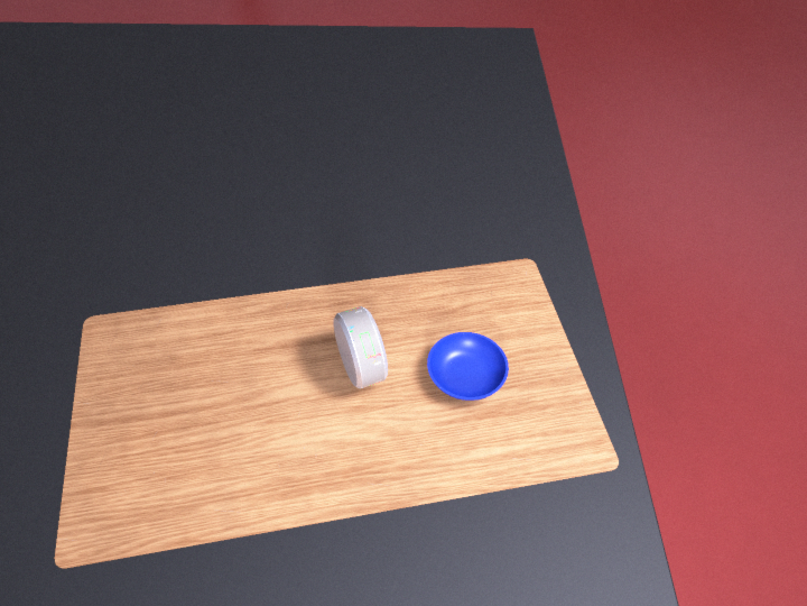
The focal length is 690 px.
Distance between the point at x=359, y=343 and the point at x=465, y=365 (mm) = 142 millimetres
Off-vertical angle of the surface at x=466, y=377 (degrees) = 90°
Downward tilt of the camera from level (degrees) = 51°
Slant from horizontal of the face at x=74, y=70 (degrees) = 0°
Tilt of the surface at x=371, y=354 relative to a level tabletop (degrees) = 48°
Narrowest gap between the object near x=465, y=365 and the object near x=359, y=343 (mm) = 46 millimetres
